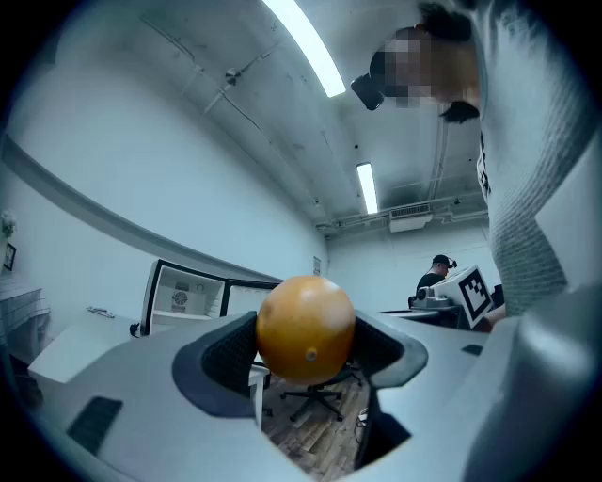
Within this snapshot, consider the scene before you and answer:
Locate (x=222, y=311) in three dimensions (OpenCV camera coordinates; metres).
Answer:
(-0.447, 0.404, 0.705)

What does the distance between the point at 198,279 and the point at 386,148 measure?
287.3cm

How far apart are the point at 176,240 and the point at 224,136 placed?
61.05 inches

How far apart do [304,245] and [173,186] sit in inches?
92.73

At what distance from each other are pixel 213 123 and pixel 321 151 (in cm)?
163.4

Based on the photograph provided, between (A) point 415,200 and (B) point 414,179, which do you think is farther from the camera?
(A) point 415,200

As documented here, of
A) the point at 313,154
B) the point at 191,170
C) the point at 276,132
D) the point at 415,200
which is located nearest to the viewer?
the point at 191,170

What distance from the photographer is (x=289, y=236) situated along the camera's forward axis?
2503mm

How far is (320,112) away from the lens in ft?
4.936

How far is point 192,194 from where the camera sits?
1.199 meters

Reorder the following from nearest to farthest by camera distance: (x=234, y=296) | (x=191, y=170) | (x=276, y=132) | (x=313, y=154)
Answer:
(x=234, y=296), (x=191, y=170), (x=276, y=132), (x=313, y=154)

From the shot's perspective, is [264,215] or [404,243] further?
[404,243]

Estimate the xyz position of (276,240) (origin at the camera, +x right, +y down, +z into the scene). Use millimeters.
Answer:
(-385, -4, 2194)

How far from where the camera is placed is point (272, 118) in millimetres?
1581

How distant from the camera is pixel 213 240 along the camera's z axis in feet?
4.426

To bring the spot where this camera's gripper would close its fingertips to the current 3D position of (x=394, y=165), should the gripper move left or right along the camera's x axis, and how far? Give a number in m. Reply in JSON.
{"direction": "right", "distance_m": 1.674}

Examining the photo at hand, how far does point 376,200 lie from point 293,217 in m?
1.550

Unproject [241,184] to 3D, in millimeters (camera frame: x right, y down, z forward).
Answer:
(-803, -756, 1766)

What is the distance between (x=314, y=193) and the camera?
259.4cm

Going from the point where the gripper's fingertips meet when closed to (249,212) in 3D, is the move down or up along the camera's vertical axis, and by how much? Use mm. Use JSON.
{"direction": "up", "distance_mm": 438}

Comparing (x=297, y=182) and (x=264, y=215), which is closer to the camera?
(x=264, y=215)

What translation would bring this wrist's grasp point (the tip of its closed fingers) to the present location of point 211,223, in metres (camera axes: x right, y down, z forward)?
(-0.955, -0.236, 1.243)

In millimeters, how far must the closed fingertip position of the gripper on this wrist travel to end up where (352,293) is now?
3465

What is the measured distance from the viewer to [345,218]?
10.133ft

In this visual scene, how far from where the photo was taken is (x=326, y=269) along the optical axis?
3.665m

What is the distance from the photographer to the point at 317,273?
125.48 inches

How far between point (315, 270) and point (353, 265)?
0.998m
